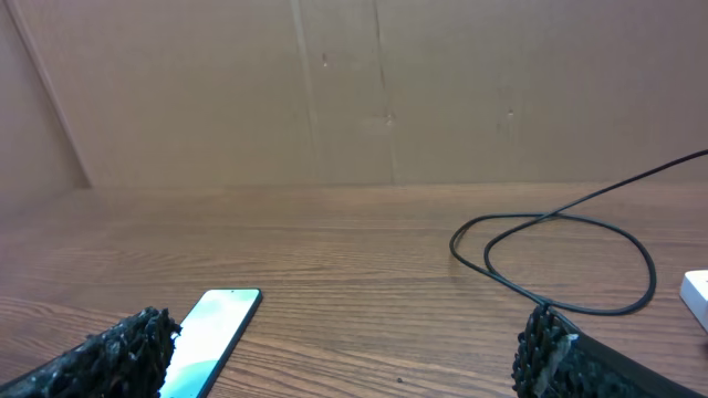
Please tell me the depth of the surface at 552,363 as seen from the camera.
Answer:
8.3 cm
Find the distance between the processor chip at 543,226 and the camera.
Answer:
no processor chip visible
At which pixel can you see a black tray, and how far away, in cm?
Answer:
no black tray in view
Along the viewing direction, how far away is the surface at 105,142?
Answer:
86.7 cm
